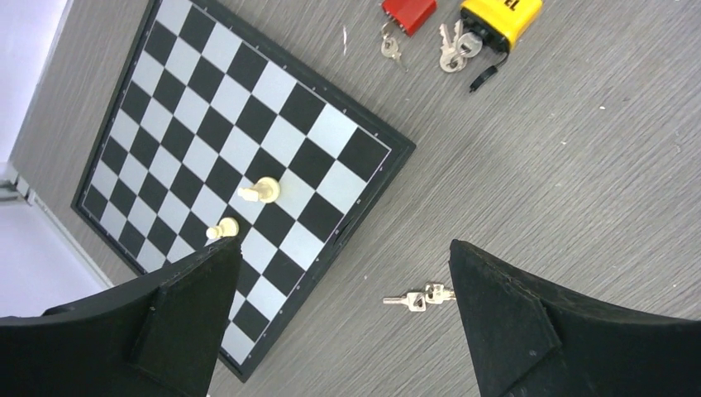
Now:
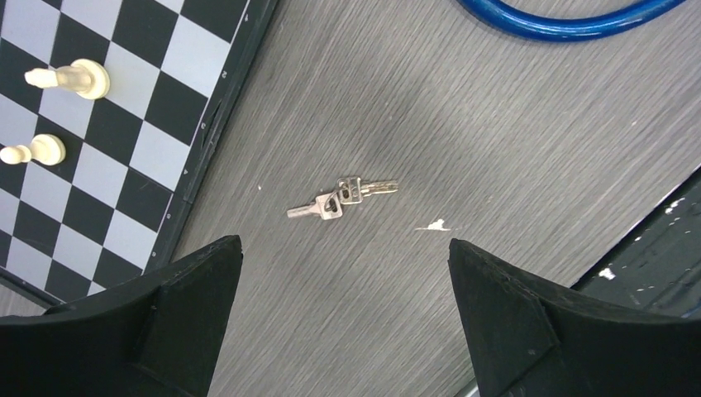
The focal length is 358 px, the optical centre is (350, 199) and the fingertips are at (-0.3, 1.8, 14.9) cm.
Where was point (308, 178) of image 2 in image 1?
[403, 278]
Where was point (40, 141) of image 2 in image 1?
[227, 222]
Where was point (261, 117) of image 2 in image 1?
[376, 229]
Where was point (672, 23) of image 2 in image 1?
out of view
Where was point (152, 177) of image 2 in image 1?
[293, 259]
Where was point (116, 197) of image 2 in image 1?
[264, 267]
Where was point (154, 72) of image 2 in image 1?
[311, 192]
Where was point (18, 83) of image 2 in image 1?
[222, 184]
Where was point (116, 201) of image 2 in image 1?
[263, 270]
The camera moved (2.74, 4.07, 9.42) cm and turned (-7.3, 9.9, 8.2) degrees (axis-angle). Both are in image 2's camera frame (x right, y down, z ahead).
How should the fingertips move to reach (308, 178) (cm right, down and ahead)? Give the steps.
In image 1: (403, 278)
Lens distortion: small
Corrected for the turn = (403, 278) rotated by (7.3, -9.9, -8.2) degrees = (348, 227)
Parallax in y = 227 - 178 = 49 px
Pixels from centre = 227 - 199 = 28 px
Depth = (focal length · move down - pixels from centre · move ahead) / parallax = (358 · 4.07 - 28 · 9.42) / 49 = (1457.06 - 263.76) / 49 = 1193.3 / 49 = 24.4 cm
Right of the camera = (x - centre x) · depth / focal length = (308 - 350) · 24.4 / 358 = -2.9 cm
Down from the camera = (y - centre y) · depth / focal length = (178 - 199) · 24.4 / 358 = -1.4 cm
Offset = (right, down, depth) - fingertips = (-2.9, -1.4, 24.4) - (-0.3, 1.8, 14.9) = (-2.6, -3.2, 9.5) cm
Is that point where the fingertips would close? no
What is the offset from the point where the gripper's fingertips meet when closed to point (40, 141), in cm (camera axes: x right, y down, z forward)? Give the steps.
In image 1: (227, 222)
Lens distortion: small
Corrected for the turn = (227, 222) rotated by (7.3, -9.9, -8.2) degrees = (155, 200)
Parallax in x = 155 - 40 = 115 px
Pixels from centre = 155 - 350 = -195 px
Depth = (focal length · move right - pixels from centre · move ahead) / parallax = (358 · 2.74 - (-195) · 9.42) / 115 = (980.92 - (-1836.9)) / 115 = 2817.82 / 115 = 24.5 cm
Right of the camera ≈ -21.5 cm
Down from the camera ≈ -4.1 cm
Offset = (right, down, depth) - fingertips = (-21.5, -4.1, 24.5) - (-0.3, 1.8, 14.9) = (-21.2, -5.9, 9.6) cm
Is that point where the fingertips would close? no
